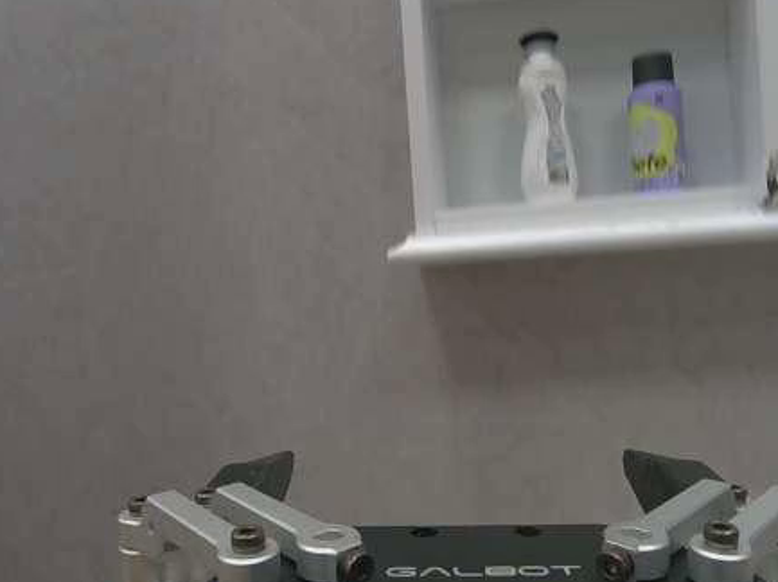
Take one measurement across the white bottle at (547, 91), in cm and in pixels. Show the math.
True size ≈ 14.7 cm
Opposite edges: (546, 31), (549, 201)
Size in the image = √((549 − 546)² + (201 − 31)²) = 170 px
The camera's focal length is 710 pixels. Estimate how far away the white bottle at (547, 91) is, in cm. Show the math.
Distance = focal length × true size / size in the image = 710 × 14.7 / 170 = 61.4 cm
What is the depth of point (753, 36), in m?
0.540
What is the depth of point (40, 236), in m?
0.785
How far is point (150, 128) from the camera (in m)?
0.752
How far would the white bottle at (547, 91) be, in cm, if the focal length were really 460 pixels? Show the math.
Distance = focal length × true size / size in the image = 460 × 14.7 / 170 = 39.8 cm
